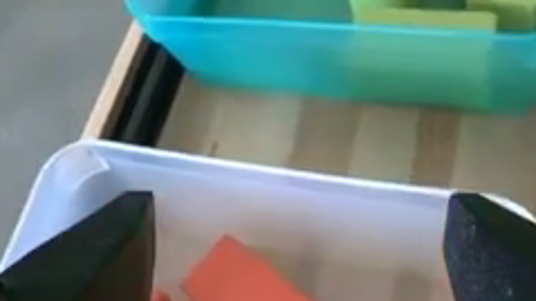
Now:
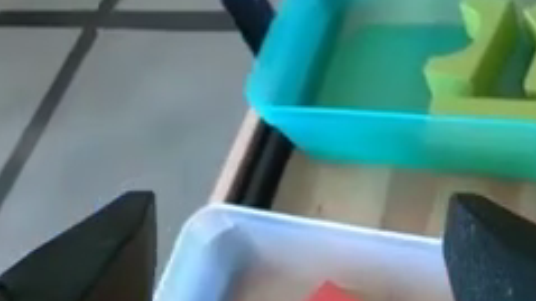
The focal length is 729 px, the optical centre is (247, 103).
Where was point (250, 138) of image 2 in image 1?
[130, 59]
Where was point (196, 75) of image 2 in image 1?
[77, 10]
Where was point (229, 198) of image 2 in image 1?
[105, 133]
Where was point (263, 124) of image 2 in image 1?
[147, 42]
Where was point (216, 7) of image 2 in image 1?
out of view
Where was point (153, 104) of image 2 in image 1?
[30, 42]
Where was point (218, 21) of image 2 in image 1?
out of view
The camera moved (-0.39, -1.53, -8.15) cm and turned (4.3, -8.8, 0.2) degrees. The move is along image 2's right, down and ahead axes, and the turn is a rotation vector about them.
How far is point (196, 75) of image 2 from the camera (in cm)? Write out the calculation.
Same point in image 1: (77, 10)
Lens distortion: small
Corrected for the turn = (77, 10) rotated by (-4.3, 8.8, -0.2) degrees = (192, 67)
Shift in y = 67 - 75 = -8 px, too small to triangulate
Depth ≈ 184.6 cm
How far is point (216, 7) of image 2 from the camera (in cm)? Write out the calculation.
Same point in image 1: out of view, so can't triangulate
Depth ≈ 198.1 cm
